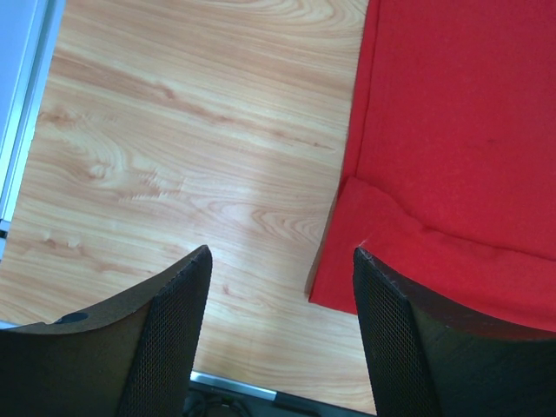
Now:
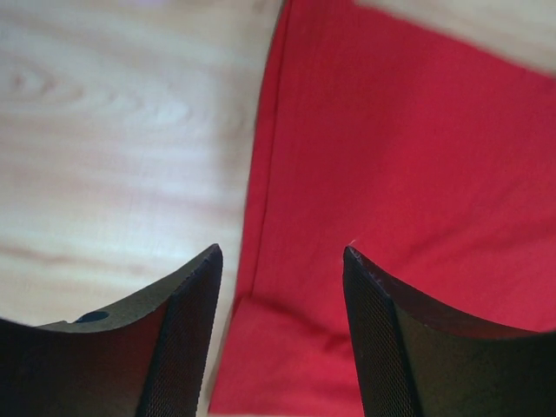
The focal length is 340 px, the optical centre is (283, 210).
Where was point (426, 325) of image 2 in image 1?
on the gripper
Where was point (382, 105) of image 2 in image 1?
[471, 15]
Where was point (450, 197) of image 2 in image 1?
[531, 92]
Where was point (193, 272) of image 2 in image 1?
on the gripper
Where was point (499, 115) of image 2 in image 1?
out of view
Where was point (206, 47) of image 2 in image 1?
out of view
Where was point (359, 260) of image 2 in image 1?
on the gripper
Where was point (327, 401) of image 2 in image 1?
hidden
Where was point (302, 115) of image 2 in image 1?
[412, 19]
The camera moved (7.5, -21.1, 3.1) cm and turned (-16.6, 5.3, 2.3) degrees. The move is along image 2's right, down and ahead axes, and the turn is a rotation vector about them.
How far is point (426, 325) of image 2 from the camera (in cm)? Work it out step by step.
Same point in image 1: it moves with the camera, so can't triangulate
Depth by eye ≈ 6.8 cm
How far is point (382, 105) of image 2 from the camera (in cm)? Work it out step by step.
Same point in image 1: (471, 15)
Lens distortion: small
Corrected for the turn = (471, 15) rotated by (16.6, -5.3, -2.3) degrees = (461, -140)
Parallax in y = -140 - 105 = -245 px
Pixels from centre = -140 - 210 = -350 px
Depth = (focal length · move down - pixels from centre · move ahead) / parallax = (340 · (-21.1) - (-350) · 3.1) / (-245) = (-7174 - (-1085)) / (-245) = -6089 / (-245) = 24.9 cm
